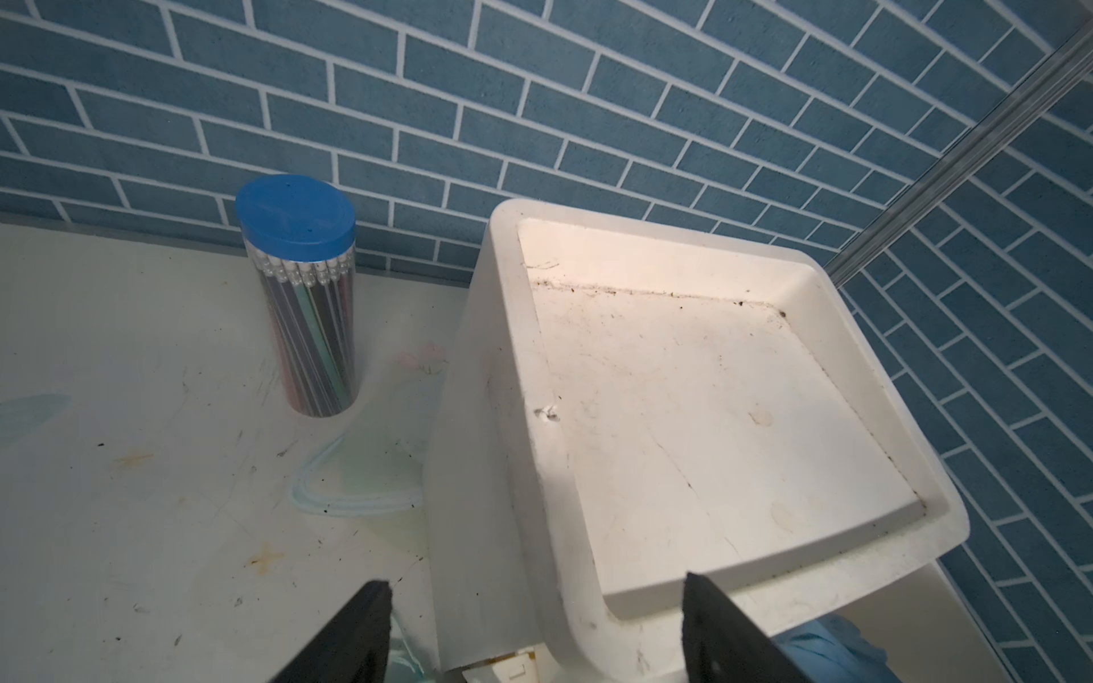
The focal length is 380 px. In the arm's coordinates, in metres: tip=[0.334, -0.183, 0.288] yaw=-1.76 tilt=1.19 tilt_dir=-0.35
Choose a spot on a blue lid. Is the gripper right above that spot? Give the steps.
Blue lid: pixel (298, 219)
Going straight down, the gripper lands at: (405, 664)
Offset right in the image: about -0.130 m
Offset up in the image: about 0.202 m
Image right, in the arm's axes = (cos(yaw), sin(yaw)) = (cos(-1.76), sin(-1.76)) = (-0.188, -0.982)
Image up, in the arm's axes = (-sin(yaw), cos(yaw)) = (0.982, -0.188)
Move = offset right * image right + offset up * image up = -0.130 * (-0.188, -0.982) + 0.202 * (0.982, -0.188) = (0.223, 0.090) m
Goal = tip + move = (0.334, -0.183) + (0.223, 0.090) = (0.557, -0.093) m
Length of the move = sqrt(0.223^2 + 0.090^2) = 0.240 m
Lined up (within 0.02 m)? 0.240 >= 0.02, so no
